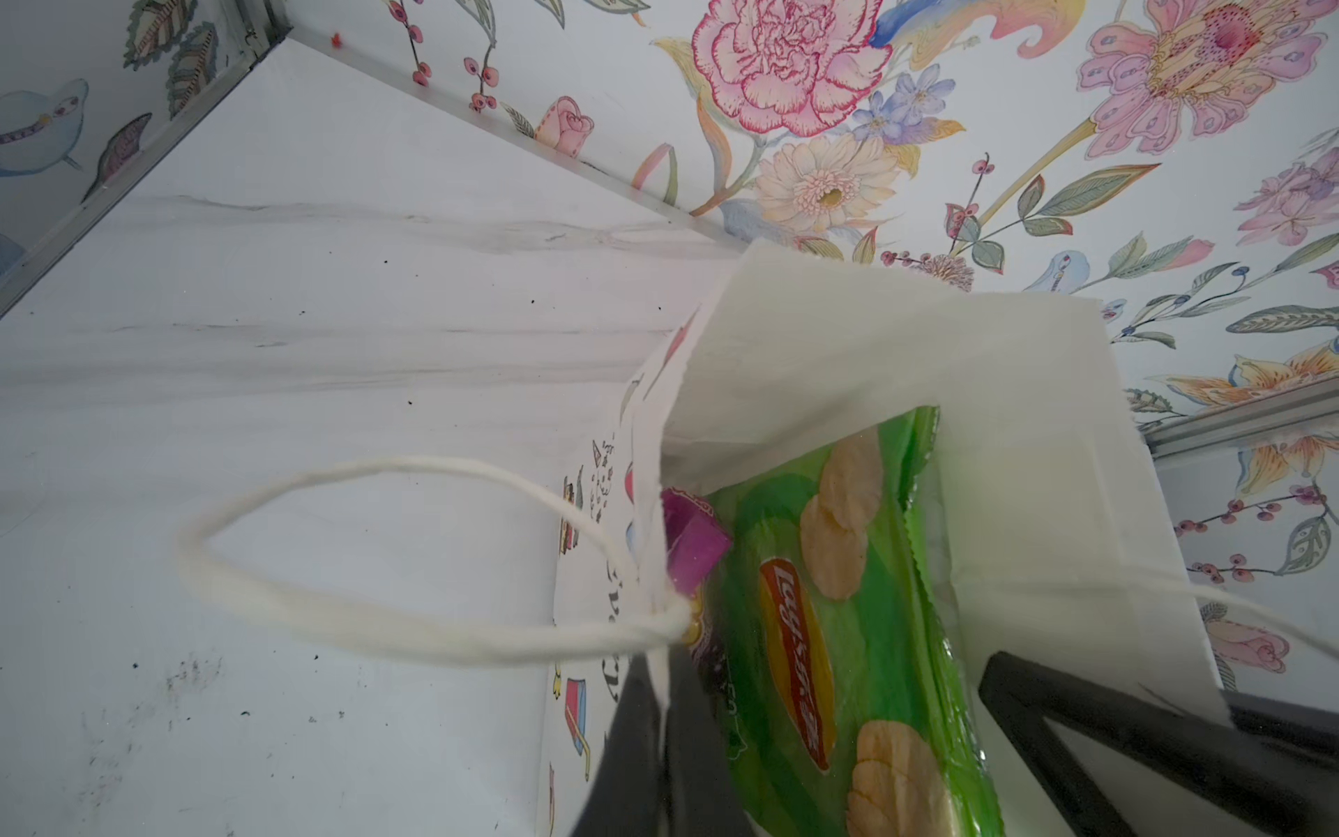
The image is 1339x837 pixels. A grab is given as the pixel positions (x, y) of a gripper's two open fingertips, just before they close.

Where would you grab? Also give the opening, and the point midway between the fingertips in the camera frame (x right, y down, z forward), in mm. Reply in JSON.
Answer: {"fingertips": [[443, 442], [445, 497]], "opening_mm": 37, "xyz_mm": [-151, 40, 324]}

